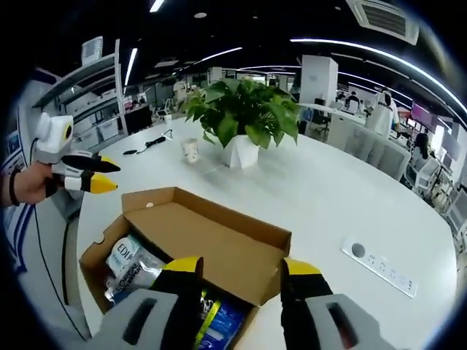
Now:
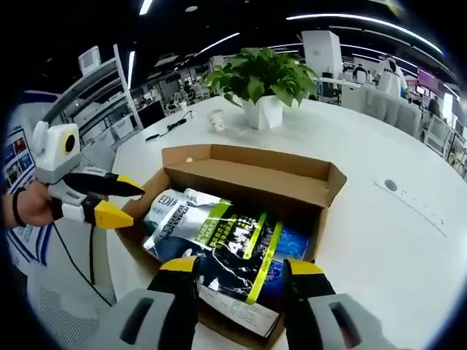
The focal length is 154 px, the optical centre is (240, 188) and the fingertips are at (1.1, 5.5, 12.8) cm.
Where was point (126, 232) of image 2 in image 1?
[90, 273]
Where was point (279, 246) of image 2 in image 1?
[213, 323]
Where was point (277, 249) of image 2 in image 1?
[211, 325]
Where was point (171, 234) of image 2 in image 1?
[126, 290]
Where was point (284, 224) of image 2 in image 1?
[221, 304]
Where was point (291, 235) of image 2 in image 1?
[228, 312]
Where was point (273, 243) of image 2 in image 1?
[209, 318]
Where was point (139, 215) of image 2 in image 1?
[101, 258]
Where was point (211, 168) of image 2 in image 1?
[169, 221]
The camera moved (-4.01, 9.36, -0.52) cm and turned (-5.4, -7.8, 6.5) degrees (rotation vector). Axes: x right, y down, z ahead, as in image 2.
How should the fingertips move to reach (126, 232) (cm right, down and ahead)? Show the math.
Match in image 1: (90, 273)
Lens distortion: too large to triangulate
Estimated depth ≈ 20.4 cm
Right of the camera ≈ -19.7 cm
Down from the camera ≈ 7.6 cm
Offset = (right, down, depth) − fingertips = (-19.7, 7.6, 20.4) − (1.1, 5.5, 12.8) = (-20.8, 2.1, 7.6) cm
Is that point where the fingertips would close? no
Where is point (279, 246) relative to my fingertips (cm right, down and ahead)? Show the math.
Match in image 1: (213, 323)
Lens distortion: too large to triangulate
Estimated depth ≈ 15.7 cm
Right of the camera ≈ 4.3 cm
Down from the camera ≈ 6.5 cm
Offset = (right, down, depth) − fingertips = (4.3, 6.5, 15.7) − (1.1, 5.5, 12.8) = (3.2, 1.0, 2.9) cm
Is that point where the fingertips would close? no
